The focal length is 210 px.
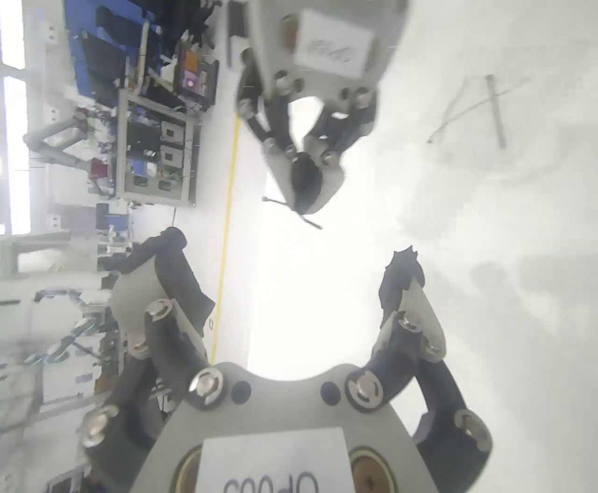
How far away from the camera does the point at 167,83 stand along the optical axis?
8.427 feet

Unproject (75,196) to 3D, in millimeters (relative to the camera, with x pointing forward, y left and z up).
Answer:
(4023, 4099, 931)

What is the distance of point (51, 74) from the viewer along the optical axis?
2.94m

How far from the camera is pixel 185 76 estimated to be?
2375mm

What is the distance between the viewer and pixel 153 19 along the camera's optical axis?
260.3 cm

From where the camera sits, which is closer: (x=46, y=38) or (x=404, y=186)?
(x=404, y=186)

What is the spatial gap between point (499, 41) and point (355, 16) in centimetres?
27.0

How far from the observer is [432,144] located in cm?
27.3

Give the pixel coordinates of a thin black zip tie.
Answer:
(280, 203)

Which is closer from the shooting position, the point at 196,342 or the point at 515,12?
the point at 196,342

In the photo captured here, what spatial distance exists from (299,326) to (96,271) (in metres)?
5.62

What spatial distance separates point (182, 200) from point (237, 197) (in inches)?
53.45

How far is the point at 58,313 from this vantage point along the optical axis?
3437 mm

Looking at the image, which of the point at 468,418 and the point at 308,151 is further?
the point at 308,151

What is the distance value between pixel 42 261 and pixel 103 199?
153.7cm

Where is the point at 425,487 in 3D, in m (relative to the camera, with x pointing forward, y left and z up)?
(0.048, -0.032, -0.056)

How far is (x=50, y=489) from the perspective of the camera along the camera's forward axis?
296.6 centimetres

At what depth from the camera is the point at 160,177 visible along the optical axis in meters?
2.90
